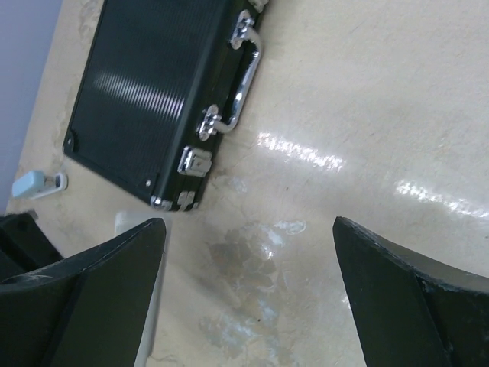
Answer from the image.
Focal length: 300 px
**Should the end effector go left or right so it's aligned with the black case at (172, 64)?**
left

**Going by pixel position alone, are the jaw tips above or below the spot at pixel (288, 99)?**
below

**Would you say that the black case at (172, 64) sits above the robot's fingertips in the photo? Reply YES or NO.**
YES

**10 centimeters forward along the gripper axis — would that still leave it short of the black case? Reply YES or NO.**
YES

